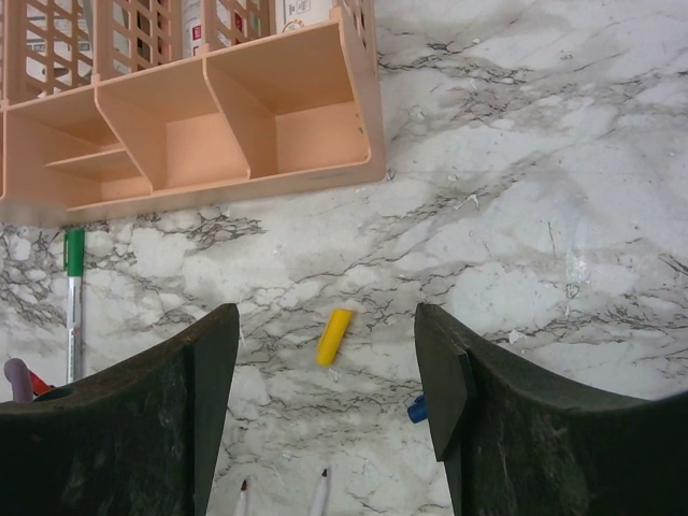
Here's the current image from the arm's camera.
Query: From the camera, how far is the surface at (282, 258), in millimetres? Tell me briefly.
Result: Around 312 mm.
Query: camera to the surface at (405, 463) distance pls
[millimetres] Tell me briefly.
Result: 276 mm from the camera.
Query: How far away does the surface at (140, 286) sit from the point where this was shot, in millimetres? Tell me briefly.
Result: Depth: 350 mm.
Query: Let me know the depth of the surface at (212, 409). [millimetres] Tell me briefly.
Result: 117 mm, roughly.
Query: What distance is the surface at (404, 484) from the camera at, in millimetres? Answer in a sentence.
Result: I'd estimate 275 mm.
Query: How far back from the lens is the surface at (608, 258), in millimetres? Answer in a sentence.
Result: Its depth is about 248 mm.
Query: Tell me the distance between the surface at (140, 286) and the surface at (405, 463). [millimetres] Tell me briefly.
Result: roughly 249 mm
